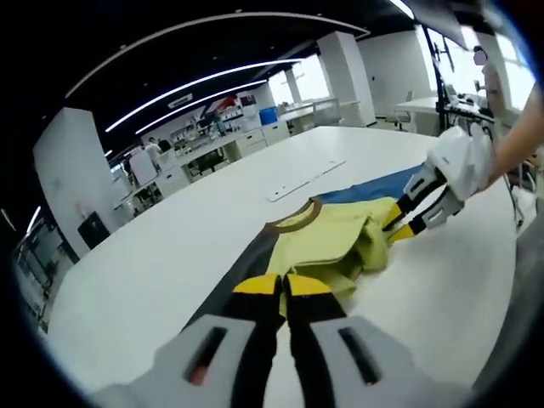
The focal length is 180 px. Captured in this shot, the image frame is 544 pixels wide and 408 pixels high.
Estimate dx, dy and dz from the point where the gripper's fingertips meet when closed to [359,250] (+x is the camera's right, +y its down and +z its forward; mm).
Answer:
(117, 22, 108)

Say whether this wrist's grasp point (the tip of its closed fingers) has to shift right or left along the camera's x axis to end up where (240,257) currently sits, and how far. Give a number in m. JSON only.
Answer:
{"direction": "left", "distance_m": 0.076}

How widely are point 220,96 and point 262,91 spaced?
66.70 inches

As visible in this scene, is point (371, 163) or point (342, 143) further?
point (342, 143)

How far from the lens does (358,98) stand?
3.609 meters

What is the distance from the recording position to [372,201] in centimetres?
34.5

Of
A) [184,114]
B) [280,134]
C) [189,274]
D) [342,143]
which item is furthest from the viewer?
[184,114]

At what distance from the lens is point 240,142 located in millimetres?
2303

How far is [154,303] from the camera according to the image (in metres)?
0.266

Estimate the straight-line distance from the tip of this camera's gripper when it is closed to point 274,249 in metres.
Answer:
0.203

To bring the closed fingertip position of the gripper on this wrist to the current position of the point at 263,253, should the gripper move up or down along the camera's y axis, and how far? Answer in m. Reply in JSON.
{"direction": "down", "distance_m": 0.049}

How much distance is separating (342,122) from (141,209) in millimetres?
3433

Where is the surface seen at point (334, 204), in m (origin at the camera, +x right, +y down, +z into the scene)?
(0.120, 0.010, 0.384)

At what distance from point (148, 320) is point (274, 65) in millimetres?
7337

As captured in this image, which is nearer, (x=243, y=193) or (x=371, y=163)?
(x=371, y=163)

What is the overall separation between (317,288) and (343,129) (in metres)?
1.042

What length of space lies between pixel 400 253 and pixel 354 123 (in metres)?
4.252

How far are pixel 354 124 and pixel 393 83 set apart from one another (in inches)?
78.10

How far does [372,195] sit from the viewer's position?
0.363 m

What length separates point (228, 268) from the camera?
0.317 meters

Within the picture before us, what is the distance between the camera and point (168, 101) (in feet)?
14.927

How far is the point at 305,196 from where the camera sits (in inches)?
17.95

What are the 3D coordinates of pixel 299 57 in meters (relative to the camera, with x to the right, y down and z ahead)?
(0.660, -4.821, 4.655)

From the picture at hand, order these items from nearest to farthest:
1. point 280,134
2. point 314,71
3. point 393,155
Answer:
point 393,155, point 280,134, point 314,71

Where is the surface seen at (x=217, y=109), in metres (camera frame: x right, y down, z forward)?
(-2.366, -3.395, 5.843)

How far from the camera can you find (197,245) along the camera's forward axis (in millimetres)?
411

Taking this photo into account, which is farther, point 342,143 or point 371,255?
point 342,143
